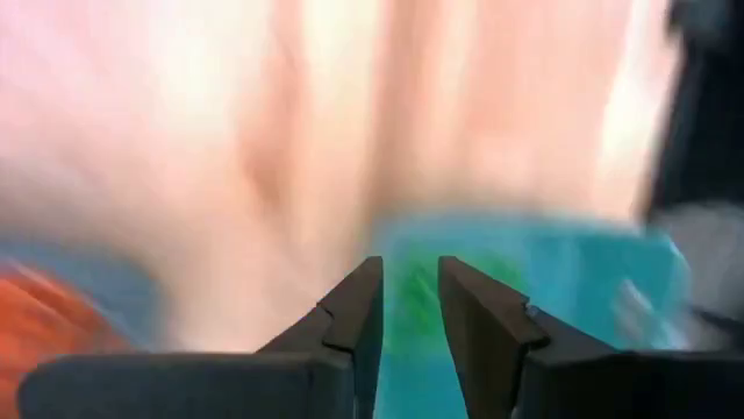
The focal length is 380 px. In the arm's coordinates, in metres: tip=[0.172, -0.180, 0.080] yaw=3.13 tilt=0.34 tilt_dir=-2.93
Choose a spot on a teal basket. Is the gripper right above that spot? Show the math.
Teal basket: pixel (600, 274)
Spot straight below the gripper: (338, 205)
Error right in the picture ≈ 0.145 m
Error up in the picture ≈ -0.044 m
Picture right, in the arm's axes = (cos(yaw), sin(yaw)) = (cos(3.13), sin(3.13)) = (-1.000, 0.012)
Picture up, in the arm's axes = (-sin(yaw), cos(yaw)) = (-0.012, -1.000)
Move = error right × picture right + error up × picture up = 0.145 × (-1.000, 0.012) + (-0.044) × (-0.012, -1.000) = (-0.144, 0.046) m
New position = tip + move = (0.172, -0.180) + (-0.144, 0.046) = (0.028, -0.134) m
Length of the move = √((-0.144)² + 0.046²) = 0.151 m
Lined up (within 0.02 m)? 0.151 ≥ 0.02, so no
